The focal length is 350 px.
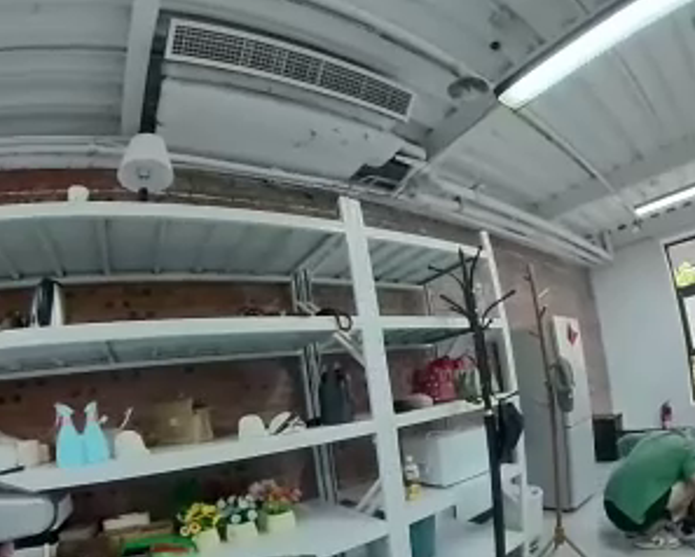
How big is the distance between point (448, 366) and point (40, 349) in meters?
1.839

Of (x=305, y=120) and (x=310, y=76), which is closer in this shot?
(x=310, y=76)

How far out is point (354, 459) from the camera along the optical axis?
6.106ft

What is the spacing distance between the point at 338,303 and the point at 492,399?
1048mm

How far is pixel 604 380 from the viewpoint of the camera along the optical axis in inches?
165.51

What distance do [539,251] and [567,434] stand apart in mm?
2413

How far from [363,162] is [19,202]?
1.906m

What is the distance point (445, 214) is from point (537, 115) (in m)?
0.996

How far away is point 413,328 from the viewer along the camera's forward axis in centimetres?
158.9

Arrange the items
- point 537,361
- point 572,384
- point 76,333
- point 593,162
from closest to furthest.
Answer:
point 76,333
point 572,384
point 537,361
point 593,162

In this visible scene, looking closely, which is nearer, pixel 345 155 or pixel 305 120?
pixel 305 120

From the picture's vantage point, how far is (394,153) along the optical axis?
7.245 ft

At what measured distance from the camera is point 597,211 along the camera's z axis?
3.912 meters

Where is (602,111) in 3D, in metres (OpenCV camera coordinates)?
(1.849, -1.348, 2.367)

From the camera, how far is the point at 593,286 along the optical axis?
4.685 metres

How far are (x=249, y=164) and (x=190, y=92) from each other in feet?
1.825

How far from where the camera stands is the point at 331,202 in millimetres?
2438

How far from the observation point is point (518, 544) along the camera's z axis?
58.80 inches

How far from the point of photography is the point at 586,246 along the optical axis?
3960 millimetres

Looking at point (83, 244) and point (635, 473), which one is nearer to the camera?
point (83, 244)

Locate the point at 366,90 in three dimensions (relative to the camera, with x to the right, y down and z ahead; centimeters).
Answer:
(9.9, -96.5, 181.4)

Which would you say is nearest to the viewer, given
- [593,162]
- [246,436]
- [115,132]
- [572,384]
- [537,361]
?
[246,436]

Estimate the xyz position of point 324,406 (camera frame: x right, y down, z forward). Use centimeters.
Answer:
(-8.8, 48.1, 127.7)
